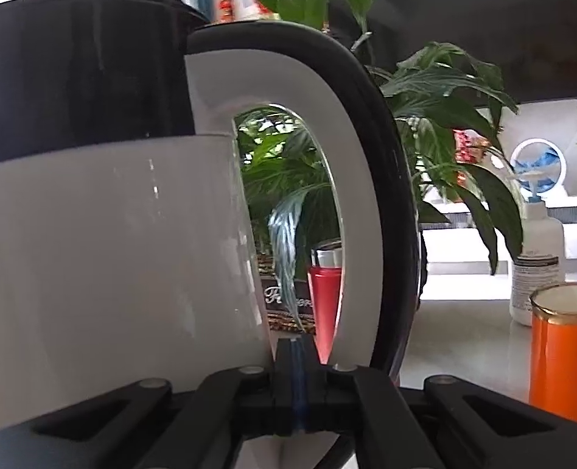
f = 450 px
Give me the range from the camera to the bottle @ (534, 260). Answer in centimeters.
49.3 cm.

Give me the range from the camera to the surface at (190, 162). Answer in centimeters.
10.4 cm.

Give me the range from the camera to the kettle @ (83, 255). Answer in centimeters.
9.2 cm.

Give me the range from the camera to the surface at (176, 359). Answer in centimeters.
10.2 cm.

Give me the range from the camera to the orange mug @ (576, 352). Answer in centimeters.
29.9 cm.

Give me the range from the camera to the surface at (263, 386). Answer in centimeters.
9.6 cm.

